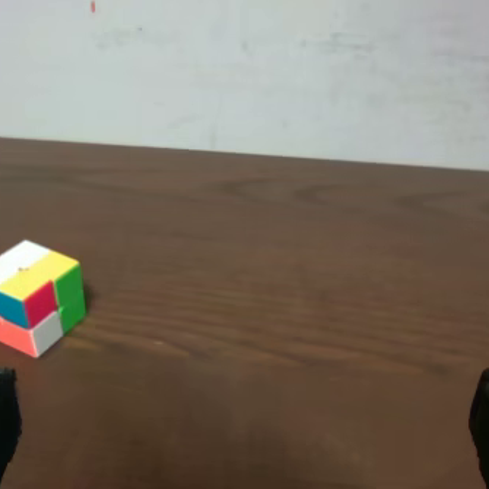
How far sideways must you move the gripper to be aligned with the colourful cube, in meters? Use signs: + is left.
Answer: 0.131
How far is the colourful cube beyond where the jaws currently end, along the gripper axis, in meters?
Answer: 0.175
